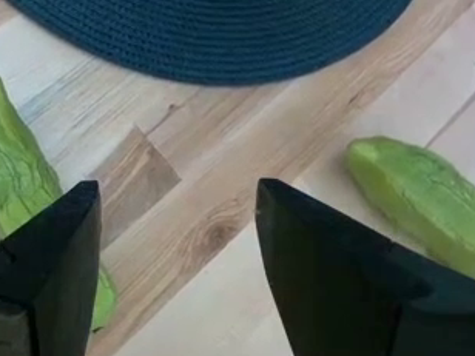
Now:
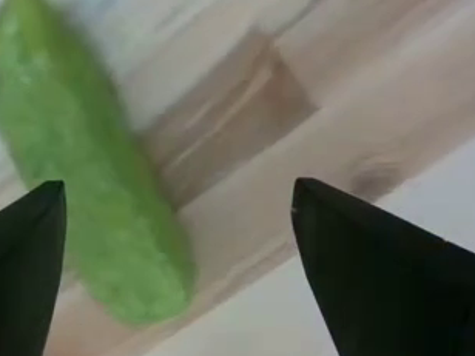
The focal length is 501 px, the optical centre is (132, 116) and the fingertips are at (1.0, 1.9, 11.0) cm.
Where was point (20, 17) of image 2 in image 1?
out of view
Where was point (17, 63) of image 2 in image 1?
out of view
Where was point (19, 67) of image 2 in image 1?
out of view
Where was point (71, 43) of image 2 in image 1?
[23, 126]
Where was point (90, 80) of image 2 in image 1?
[37, 153]
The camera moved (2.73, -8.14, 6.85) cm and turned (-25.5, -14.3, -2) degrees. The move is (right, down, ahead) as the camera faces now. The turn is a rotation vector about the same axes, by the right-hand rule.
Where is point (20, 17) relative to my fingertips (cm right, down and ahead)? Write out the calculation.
In image 1: out of view, so can't triangulate
Estimated depth ≈ 14.8 cm
Right of the camera = (x − centre x) × depth ÷ focal length = (20 − 132) × 14.8 ÷ 501 = -3.3 cm
Down from the camera = (y − centre y) × depth ÷ focal length = (17 − 116) × 14.8 ÷ 501 = -2.9 cm
Offset = (right, down, depth) − fingertips = (-3.3, -2.9, 14.8) − (1.0, 1.9, 11.0) = (-4.3, -4.8, 3.8) cm
Between the fingers? no
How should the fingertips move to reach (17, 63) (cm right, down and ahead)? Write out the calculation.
In image 1: out of view, so can't triangulate
Estimated depth ≈ 15.0 cm
Right of the camera = (x − centre x) × depth ÷ focal length = (17 − 132) × 15.0 ÷ 501 = -3.4 cm
Down from the camera = (y − centre y) × depth ÷ focal length = (63 − 116) × 15.0 ÷ 501 = -1.6 cm
Offset = (right, down, depth) − fingertips = (-3.4, -1.6, 15.0) − (1.0, 1.9, 11.0) = (-4.4, -3.5, 4.0) cm
Between the fingers? no
